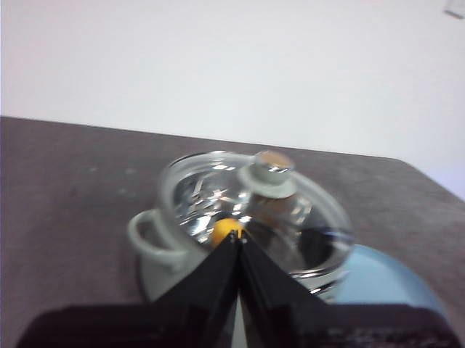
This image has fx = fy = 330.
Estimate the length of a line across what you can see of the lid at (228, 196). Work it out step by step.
True size ≈ 23.5 cm
Endpoints: (162, 176), (352, 234)
Apparent size = sqrt((352 - 162)^2 + (234 - 176)^2) = 199 px
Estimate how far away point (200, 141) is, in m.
0.855
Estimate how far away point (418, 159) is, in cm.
123.4
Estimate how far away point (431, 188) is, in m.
0.997
